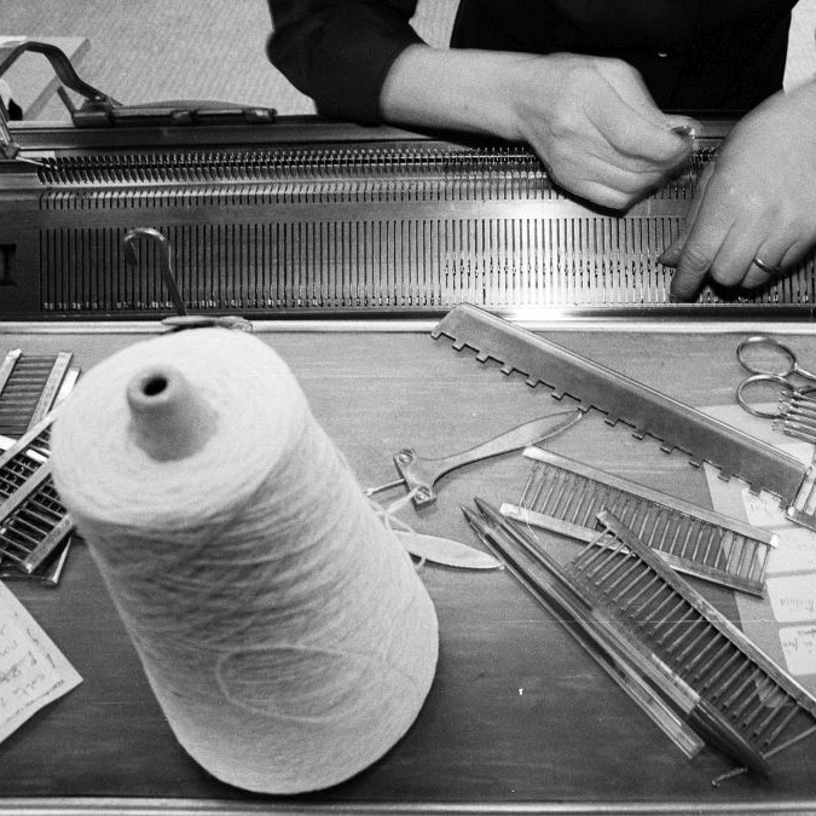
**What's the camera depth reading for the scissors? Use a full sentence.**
The distance between the lens and the scissors is 55.4 cm.

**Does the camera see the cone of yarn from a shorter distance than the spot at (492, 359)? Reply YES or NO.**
YES

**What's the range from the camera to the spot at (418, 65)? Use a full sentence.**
The distance between the lens and the spot at (418, 65) is 61.3 cm.

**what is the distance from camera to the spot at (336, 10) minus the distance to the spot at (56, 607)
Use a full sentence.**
With the spot at (56, 607) set to zero depth, the spot at (336, 10) sits at 16.2 cm.

